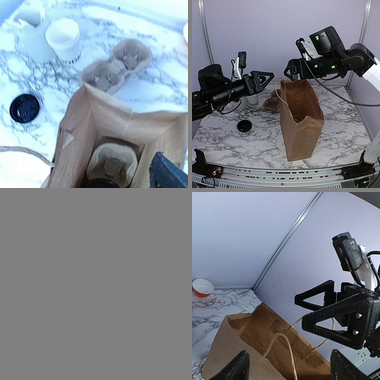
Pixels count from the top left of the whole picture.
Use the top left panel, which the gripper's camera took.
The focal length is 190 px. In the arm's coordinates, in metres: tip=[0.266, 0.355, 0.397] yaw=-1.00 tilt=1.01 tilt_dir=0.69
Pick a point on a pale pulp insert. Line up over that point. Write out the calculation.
Pale pulp insert: pixel (113, 162)
Spot straight below the gripper: (102, 174)
Error right in the picture ~ 0.028 m
Error up in the picture ~ 0.026 m
Picture right, in the arm's axes = (cos(yaw), sin(yaw)) = (cos(-1.00), sin(-1.00)) = (0.540, -0.841)
Picture up, in the arm's axes = (-sin(yaw), cos(yaw)) = (0.841, 0.540)
Move = error right * picture right + error up * picture up = 0.028 * (0.540, -0.841) + 0.026 * (0.841, 0.540) = (0.037, -0.010) m
Target = tip + move = (0.266, 0.355) + (0.037, -0.010) = (0.303, 0.345) m
Distance to move = sqrt(0.037**2 + (-0.010)**2) = 0.038 m
Lined up before moving (within 0.02 m)? 0.038 >= 0.02, so no
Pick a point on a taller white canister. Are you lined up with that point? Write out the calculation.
Taller white canister: pixel (31, 31)
Spot straight below the gripper: (102, 174)
Error right in the picture ~ -0.148 m
Error up in the picture ~ 0.338 m
Picture right, in the arm's axes = (cos(yaw), sin(yaw)) = (cos(-1.00), sin(-1.00)) = (0.540, -0.841)
Picture up, in the arm's axes = (-sin(yaw), cos(yaw)) = (0.841, 0.540)
Move = error right * picture right + error up * picture up = -0.148 * (0.540, -0.841) + 0.338 * (0.841, 0.540) = (0.204, 0.307) m
Target = tip + move = (0.266, 0.355) + (0.204, 0.307) = (0.470, 0.662) m
Distance to move = sqrt(0.204**2 + 0.307**2) = 0.369 m
Lined up (within 0.02 m)? 0.369 >= 0.02, so no
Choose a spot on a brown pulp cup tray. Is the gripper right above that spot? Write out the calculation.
Brown pulp cup tray: pixel (117, 67)
Spot straight below the gripper: (102, 174)
Error right in the picture ~ 0.061 m
Error up in the picture ~ 0.264 m
Picture right, in the arm's axes = (cos(yaw), sin(yaw)) = (cos(-1.00), sin(-1.00)) = (0.540, -0.841)
Picture up, in the arm's axes = (-sin(yaw), cos(yaw)) = (0.841, 0.540)
Move = error right * picture right + error up * picture up = 0.061 * (0.540, -0.841) + 0.264 * (0.841, 0.540) = (0.255, 0.091) m
Target = tip + move = (0.266, 0.355) + (0.255, 0.091) = (0.521, 0.446) m
Distance to move = sqrt(0.255**2 + 0.091**2) = 0.271 m
Lined up (within 0.02 m)? 0.271 >= 0.02, so no
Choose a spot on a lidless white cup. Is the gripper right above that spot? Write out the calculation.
Lidless white cup: pixel (63, 39)
Spot straight below the gripper: (102, 174)
Error right in the picture ~ -0.069 m
Error up in the picture ~ 0.324 m
Picture right, in the arm's axes = (cos(yaw), sin(yaw)) = (cos(-1.00), sin(-1.00)) = (0.540, -0.841)
Picture up, in the arm's axes = (-sin(yaw), cos(yaw)) = (0.841, 0.540)
Move = error right * picture right + error up * picture up = -0.069 * (0.540, -0.841) + 0.324 * (0.841, 0.540) = (0.235, 0.233) m
Target = tip + move = (0.266, 0.355) + (0.235, 0.233) = (0.501, 0.588) m
Distance to move = sqrt(0.235**2 + 0.233**2) = 0.331 m
Lined up (within 0.02 m)? 0.331 >= 0.02, so no
